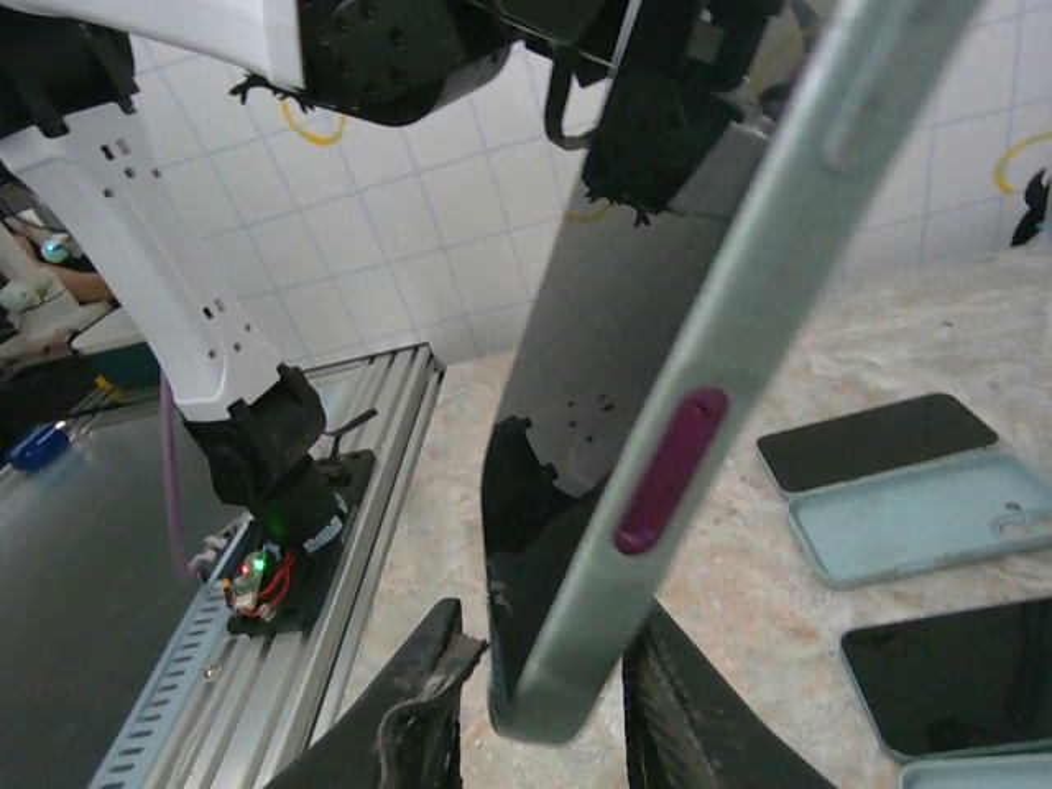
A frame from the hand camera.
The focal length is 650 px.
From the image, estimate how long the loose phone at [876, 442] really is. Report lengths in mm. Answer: 146
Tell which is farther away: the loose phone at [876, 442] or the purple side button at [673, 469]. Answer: loose phone
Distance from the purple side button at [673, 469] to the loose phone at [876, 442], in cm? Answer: 44.9
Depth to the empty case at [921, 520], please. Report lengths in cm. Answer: 39.6
